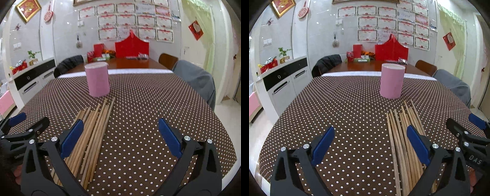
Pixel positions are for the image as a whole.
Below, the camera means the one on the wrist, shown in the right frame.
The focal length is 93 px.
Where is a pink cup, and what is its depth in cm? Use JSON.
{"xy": [392, 81], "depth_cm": 29.0}
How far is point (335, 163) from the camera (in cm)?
13.3
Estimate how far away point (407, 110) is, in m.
0.260
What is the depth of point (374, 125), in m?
0.219
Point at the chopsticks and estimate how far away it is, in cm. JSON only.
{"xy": [401, 136], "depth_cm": 18.8}
